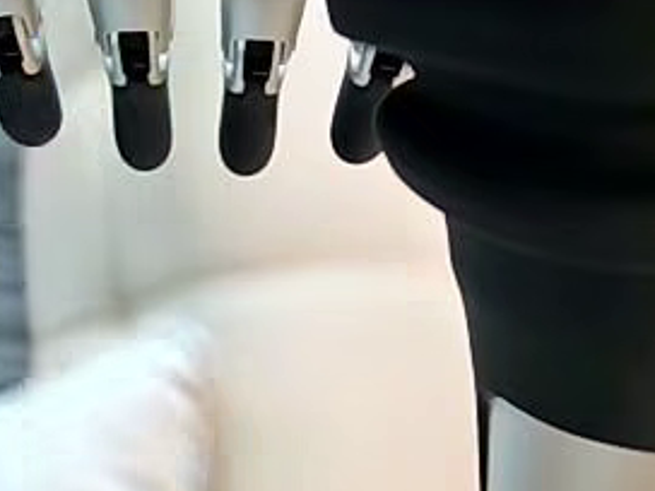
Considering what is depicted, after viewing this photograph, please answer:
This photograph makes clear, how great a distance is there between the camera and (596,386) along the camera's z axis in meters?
0.061

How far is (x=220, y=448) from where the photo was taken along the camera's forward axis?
35.9 cm

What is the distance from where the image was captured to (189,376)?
363 millimetres

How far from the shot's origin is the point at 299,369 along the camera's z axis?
370 mm

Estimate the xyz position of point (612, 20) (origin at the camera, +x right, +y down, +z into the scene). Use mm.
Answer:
(17, -14, 51)

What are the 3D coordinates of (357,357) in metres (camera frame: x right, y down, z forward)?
(0.014, 0.056, 0.383)

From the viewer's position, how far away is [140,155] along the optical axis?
192 millimetres

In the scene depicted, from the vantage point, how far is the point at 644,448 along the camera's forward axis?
0.061m

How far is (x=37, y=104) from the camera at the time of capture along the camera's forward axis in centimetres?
16.8

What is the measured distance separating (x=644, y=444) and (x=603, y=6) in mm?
32

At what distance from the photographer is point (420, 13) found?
0.061 meters

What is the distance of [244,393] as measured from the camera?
1.193ft

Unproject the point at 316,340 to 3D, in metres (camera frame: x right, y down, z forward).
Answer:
(-0.006, 0.047, 0.375)
